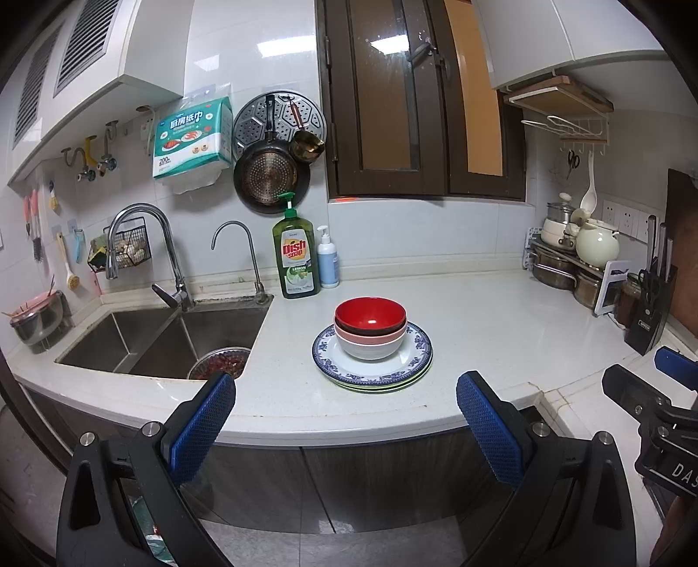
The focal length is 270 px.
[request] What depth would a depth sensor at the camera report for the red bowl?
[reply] 50.2 centimetres.
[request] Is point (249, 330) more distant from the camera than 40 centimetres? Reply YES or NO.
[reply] YES.
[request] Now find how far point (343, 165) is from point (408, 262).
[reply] 37.0 centimetres.
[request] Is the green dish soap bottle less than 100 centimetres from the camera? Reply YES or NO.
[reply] YES.
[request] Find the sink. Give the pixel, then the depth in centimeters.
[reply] (175, 336), 70.3 centimetres
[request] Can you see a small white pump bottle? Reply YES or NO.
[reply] YES.
